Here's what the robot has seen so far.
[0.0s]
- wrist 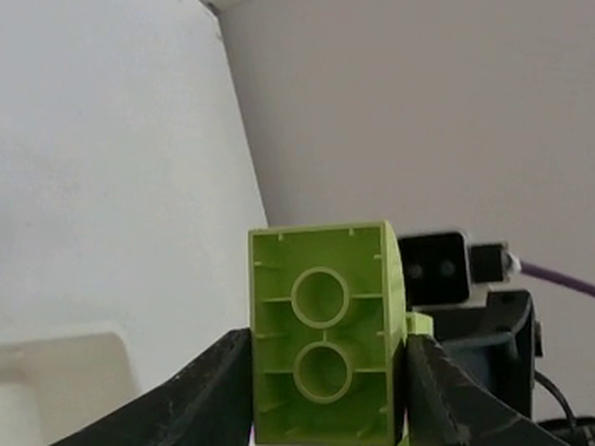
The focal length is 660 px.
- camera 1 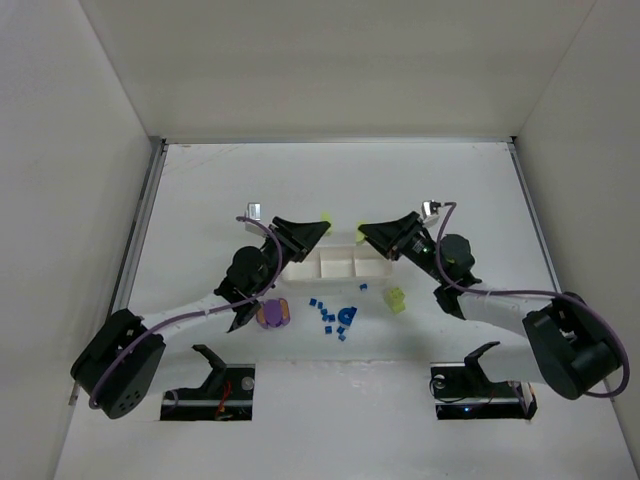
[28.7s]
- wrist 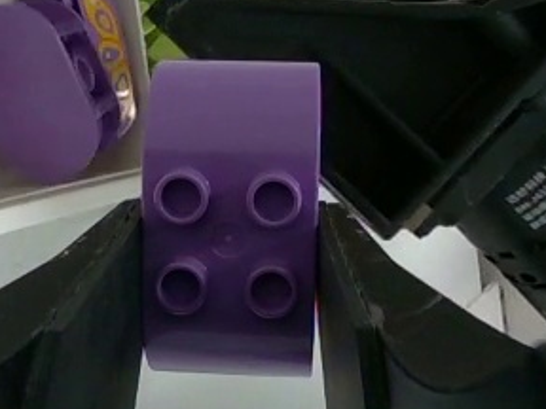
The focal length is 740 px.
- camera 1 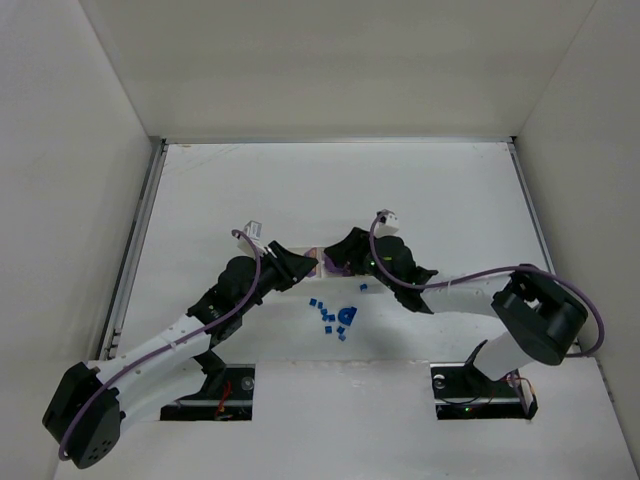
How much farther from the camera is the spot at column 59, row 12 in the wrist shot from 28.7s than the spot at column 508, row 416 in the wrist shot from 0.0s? 173 mm
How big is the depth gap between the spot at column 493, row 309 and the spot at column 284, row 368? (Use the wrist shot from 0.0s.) 159 mm
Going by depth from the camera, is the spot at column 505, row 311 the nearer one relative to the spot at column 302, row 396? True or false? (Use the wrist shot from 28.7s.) false
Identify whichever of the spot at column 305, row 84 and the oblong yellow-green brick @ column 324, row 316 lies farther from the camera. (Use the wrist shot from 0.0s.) the spot at column 305, row 84
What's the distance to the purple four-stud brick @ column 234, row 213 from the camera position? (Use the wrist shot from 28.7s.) 134 mm
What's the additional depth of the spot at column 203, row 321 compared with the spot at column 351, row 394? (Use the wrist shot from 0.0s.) 435 mm
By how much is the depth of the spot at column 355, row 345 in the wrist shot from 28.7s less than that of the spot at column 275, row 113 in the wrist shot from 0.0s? 772 mm
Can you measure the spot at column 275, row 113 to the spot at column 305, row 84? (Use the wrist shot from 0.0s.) 53 mm
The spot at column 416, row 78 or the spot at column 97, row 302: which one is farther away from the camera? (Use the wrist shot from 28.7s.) the spot at column 416, row 78
